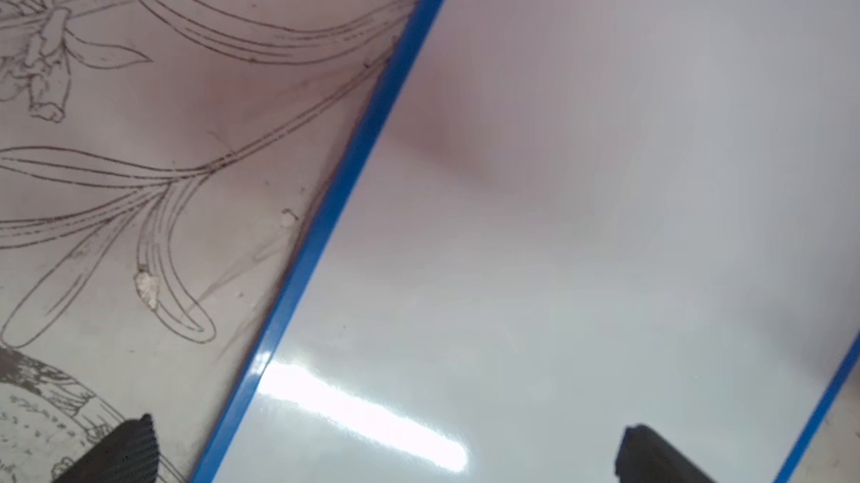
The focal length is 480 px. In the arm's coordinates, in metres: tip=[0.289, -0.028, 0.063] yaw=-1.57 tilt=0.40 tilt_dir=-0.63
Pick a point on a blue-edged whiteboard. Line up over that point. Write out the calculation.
Blue-edged whiteboard: pixel (657, 159)
Going straight down, the gripper lands at: (348, 332)
Offset right in the picture ≈ 0.103 m
Offset up in the picture ≈ 0.046 m
Picture right, in the arm's axes = (cos(yaw), sin(yaw)) = (cos(-1.57), sin(-1.57)) = (0.001, -1.000)
Picture up, in the arm's axes = (-sin(yaw), cos(yaw)) = (1.000, 0.001)
Move = offset right × picture right + offset up × picture up = 0.103 × (0.001, -1.000) + 0.046 × (1.000, 0.001) = (0.046, -0.103) m
Target = tip + move = (0.289, -0.028) + (0.046, -0.103) = (0.335, -0.131) m
Length of the move = √(0.046² + (-0.103)²) = 0.113 m
Lined up to begin with (within 0.02 m)? 0.113 ≥ 0.02, so no
